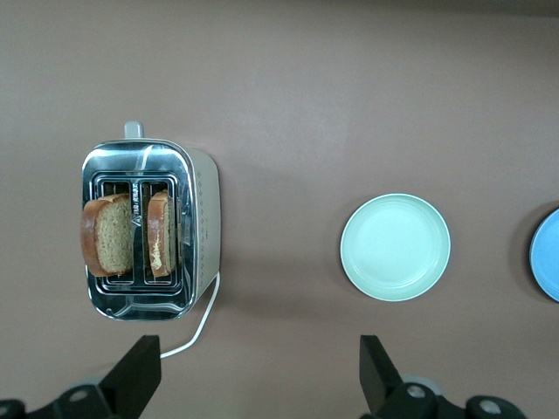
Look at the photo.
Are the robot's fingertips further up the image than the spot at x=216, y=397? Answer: Yes.
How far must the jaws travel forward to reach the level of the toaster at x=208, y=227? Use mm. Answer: Roughly 365 millimeters ahead of the tips.
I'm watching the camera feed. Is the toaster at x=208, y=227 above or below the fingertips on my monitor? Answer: The toaster at x=208, y=227 appears above the fingertips in the camera image.
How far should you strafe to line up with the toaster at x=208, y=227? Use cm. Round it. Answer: 11 centimeters to the left or so.
